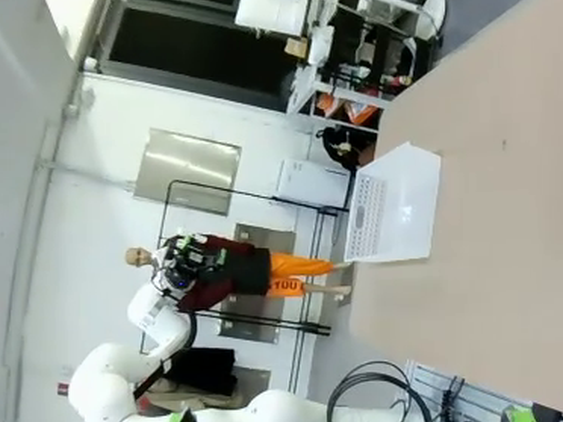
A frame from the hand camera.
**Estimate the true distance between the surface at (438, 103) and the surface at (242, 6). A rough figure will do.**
Just about 250 cm.

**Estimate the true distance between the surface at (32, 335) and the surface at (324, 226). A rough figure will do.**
Just about 258 cm.

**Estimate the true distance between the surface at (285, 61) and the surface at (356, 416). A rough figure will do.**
Just about 408 cm.

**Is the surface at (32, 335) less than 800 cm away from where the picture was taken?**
yes

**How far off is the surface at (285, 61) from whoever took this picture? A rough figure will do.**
I'd estimate 475 cm.

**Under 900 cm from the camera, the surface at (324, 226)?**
yes

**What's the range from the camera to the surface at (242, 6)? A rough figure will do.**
I'd estimate 325 cm.

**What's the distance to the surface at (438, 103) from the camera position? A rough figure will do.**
About 105 cm from the camera.

